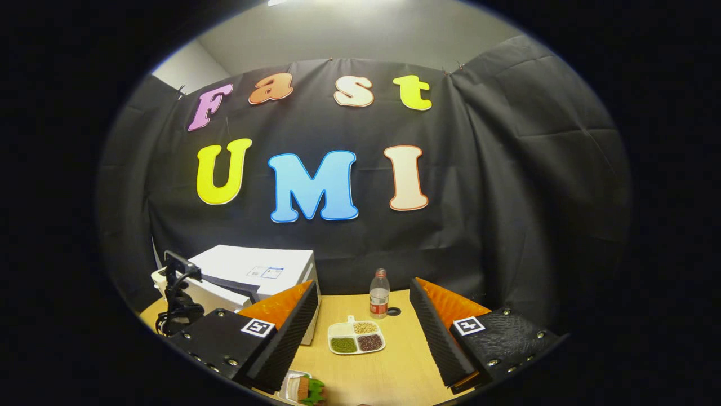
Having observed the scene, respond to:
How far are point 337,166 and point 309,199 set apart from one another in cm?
17.8

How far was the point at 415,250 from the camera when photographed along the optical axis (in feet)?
2.321

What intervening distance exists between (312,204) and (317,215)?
49mm

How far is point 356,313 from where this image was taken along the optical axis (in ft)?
1.662

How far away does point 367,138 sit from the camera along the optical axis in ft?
2.220

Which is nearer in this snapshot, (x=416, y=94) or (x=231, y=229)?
(x=231, y=229)

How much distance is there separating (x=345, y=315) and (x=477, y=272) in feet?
2.125

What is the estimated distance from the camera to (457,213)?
2.322ft

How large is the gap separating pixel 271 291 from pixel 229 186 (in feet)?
1.734

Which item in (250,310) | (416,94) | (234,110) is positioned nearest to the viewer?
(250,310)

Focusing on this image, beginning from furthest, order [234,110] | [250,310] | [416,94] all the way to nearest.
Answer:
[416,94] > [234,110] > [250,310]

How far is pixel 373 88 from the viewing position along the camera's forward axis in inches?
26.44

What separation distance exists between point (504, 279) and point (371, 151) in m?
0.831

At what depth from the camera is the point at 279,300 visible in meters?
0.102

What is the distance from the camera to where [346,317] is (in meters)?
0.480

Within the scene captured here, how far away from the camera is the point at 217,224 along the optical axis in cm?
57.3

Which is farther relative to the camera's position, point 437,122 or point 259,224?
point 437,122

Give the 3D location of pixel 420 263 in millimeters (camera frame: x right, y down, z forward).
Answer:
(250, 279, 709)

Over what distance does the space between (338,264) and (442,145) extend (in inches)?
28.88

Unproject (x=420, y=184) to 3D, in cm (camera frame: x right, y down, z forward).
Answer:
(23.9, -10.4, 70.8)

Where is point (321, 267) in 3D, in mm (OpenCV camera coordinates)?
(-162, 274, 666)

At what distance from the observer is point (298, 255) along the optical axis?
533 millimetres

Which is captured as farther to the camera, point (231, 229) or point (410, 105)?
point (410, 105)
